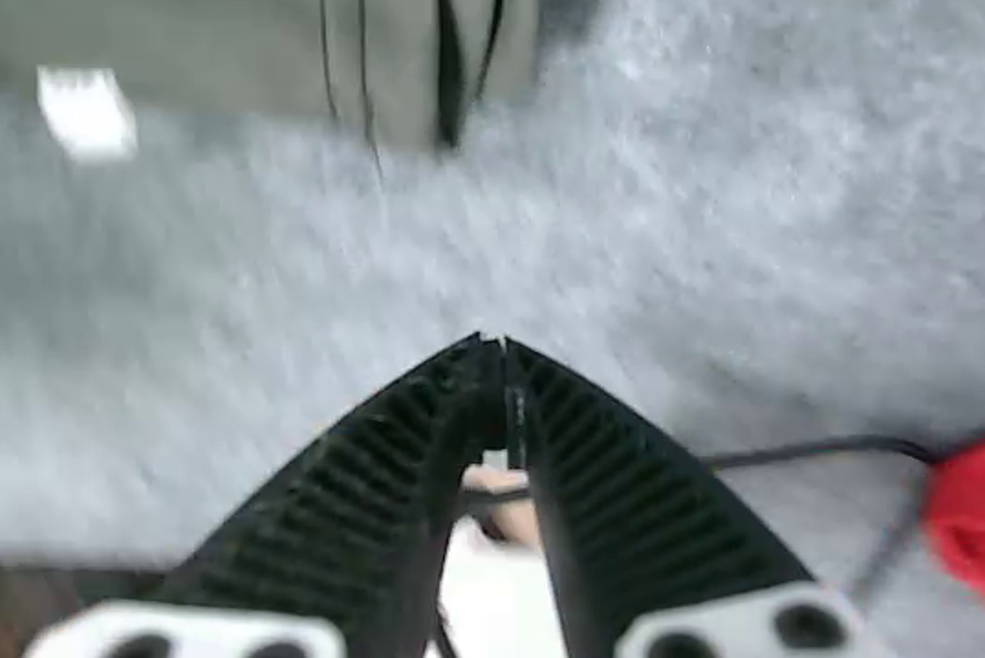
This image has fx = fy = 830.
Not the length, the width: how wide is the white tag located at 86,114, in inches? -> 0.8 inches
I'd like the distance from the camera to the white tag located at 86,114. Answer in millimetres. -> 180 millimetres
